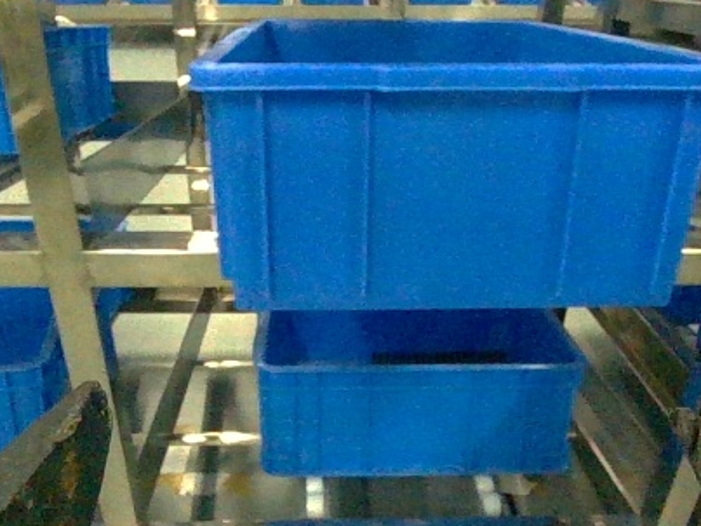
**How far is pixel 129,255 away from pixel 291,242? Report lengths in mm. Leave out the unit.**
213

**From where the camera stands, is pixel 327,279 or pixel 644,509 closer?**
pixel 327,279

**Is the distance from the camera to pixel 77,244 smaller than the distance from the camera to pixel 433,248? Return a boolean.**
false

